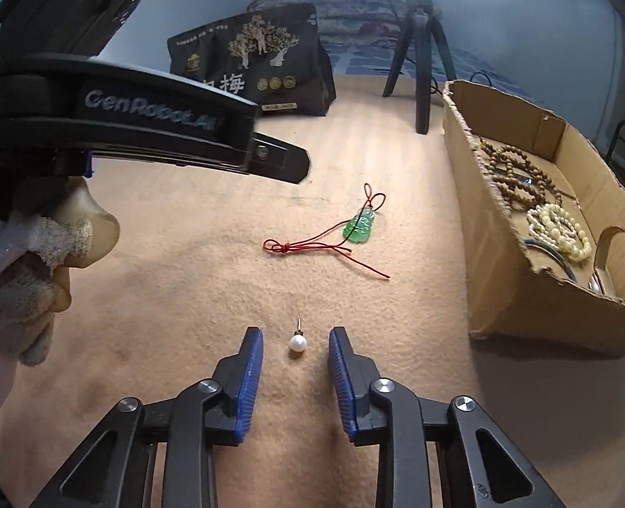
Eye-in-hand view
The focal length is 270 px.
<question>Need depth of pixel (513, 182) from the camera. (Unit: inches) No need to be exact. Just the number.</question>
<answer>7</answer>
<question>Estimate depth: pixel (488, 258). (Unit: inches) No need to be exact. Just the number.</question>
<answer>4</answer>
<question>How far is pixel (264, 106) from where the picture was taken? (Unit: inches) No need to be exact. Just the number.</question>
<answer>12</answer>
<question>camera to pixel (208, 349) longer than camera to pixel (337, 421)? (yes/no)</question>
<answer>Yes</answer>
